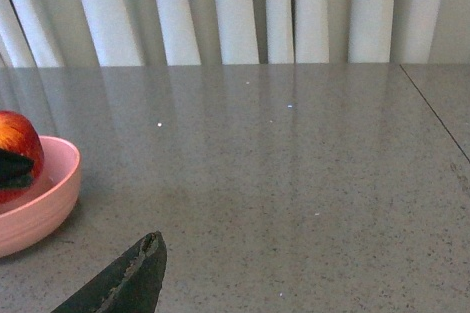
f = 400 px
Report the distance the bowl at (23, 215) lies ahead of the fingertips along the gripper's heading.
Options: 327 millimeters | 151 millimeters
151 millimeters
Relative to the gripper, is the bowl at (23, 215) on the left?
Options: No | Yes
Yes
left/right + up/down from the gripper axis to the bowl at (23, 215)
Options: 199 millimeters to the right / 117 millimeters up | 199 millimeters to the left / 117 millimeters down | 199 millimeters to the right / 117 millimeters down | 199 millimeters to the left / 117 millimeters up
199 millimeters to the left / 117 millimeters down
